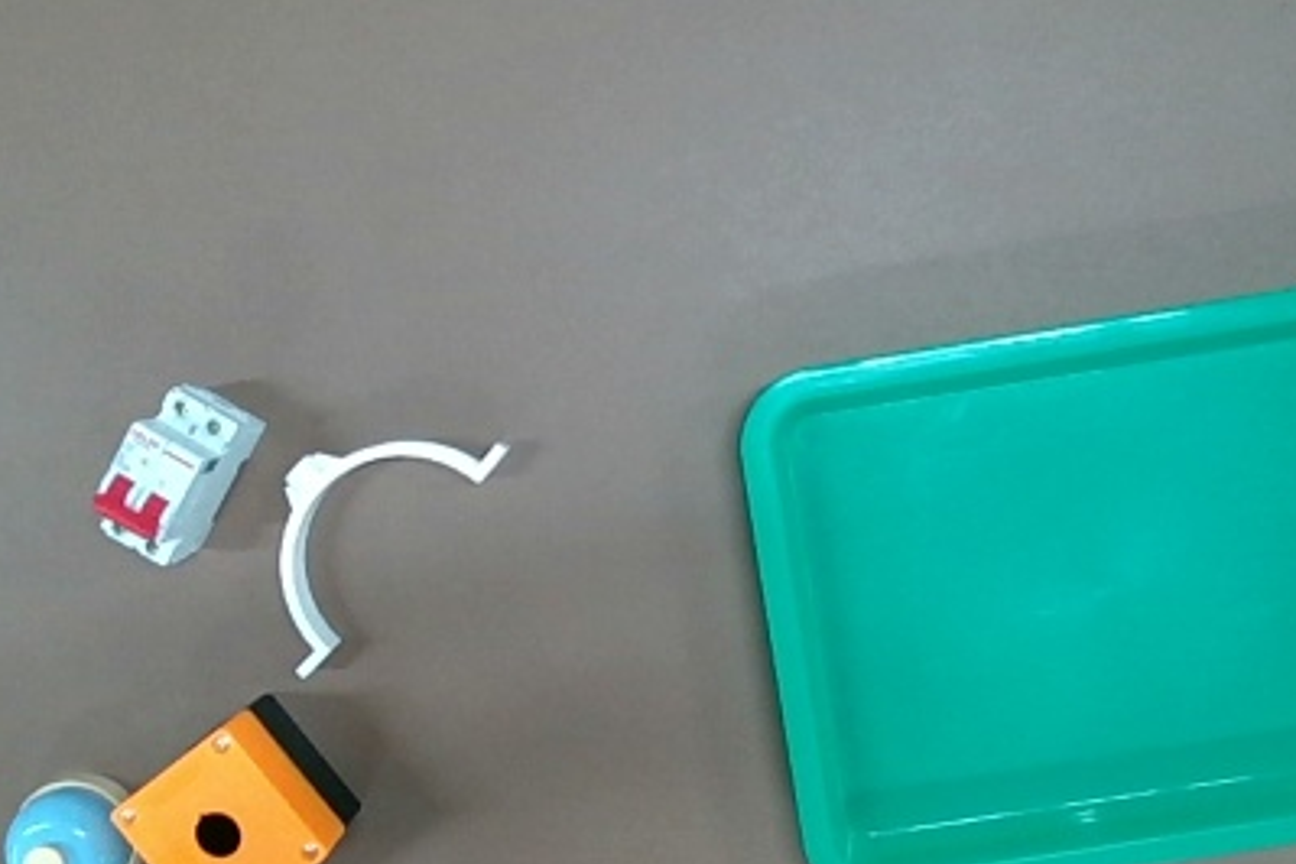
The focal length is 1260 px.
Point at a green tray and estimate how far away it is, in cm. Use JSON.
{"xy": [1125, 599], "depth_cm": 61.5}
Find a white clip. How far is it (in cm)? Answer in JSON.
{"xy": [316, 475], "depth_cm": 61.0}
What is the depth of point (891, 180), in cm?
59.5
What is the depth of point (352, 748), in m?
0.64
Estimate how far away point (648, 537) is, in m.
0.62
